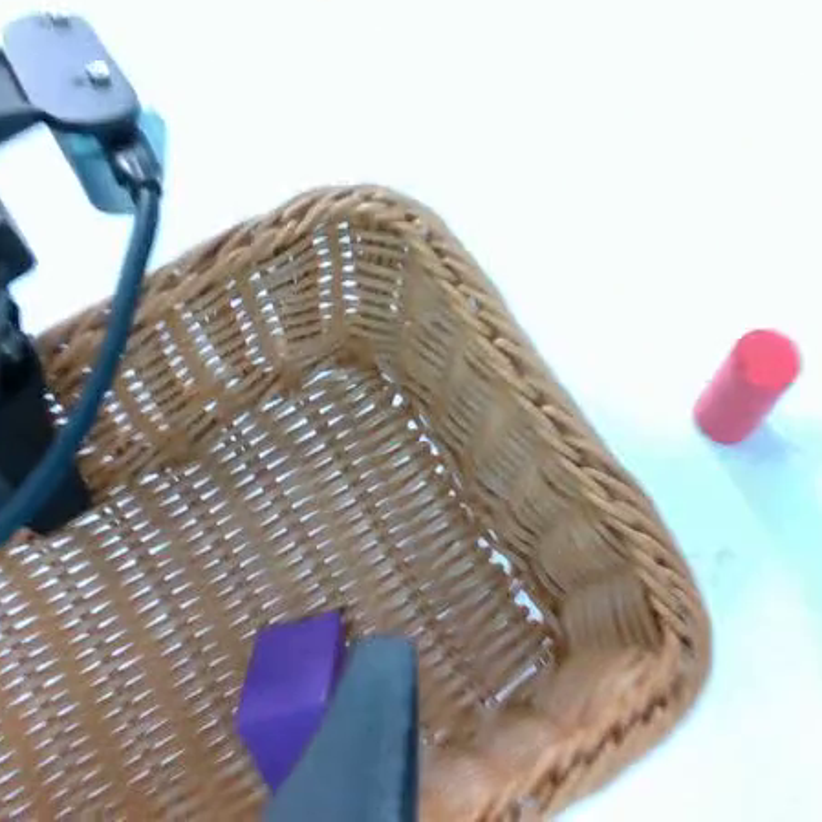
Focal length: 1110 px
To grasp the red cylinder seen at (747,387), the gripper must open about 2.7 cm.
In the depth comparison of the basket seen at (610,531) and the red cylinder seen at (747,387), the closer one is the basket.
Measured point to point, the red cylinder seen at (747,387) and the basket seen at (610,531) are 14.0 cm apart.
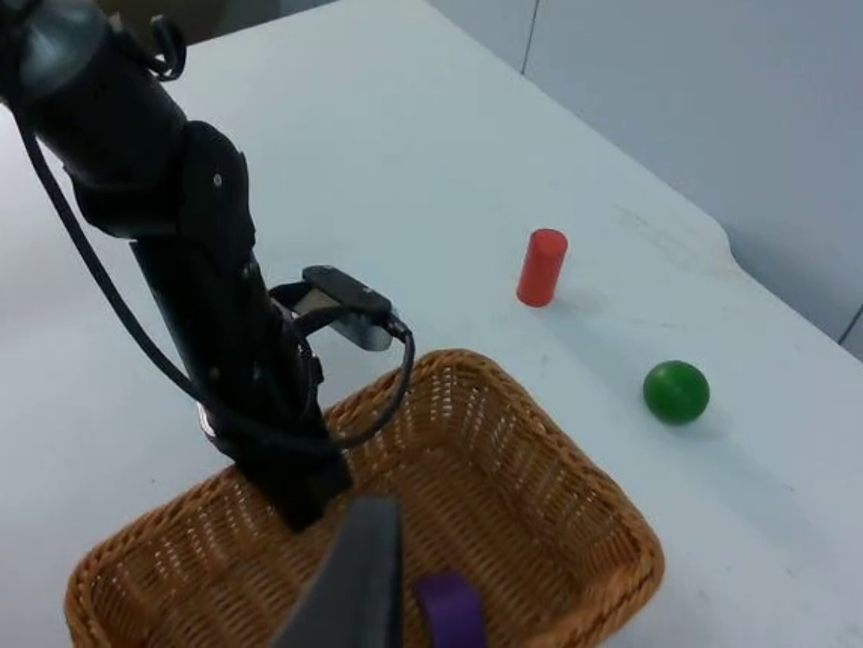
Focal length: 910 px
To grasp the cylinder seen at (542,265), the gripper must open about 2.9 cm.
In the depth comparison of the ball seen at (678,391) and the block seen at (452,611), the closer one is the block.
Measured point to point, the block seen at (452,611) and the basket seen at (502,498) are 10.6 cm apart.
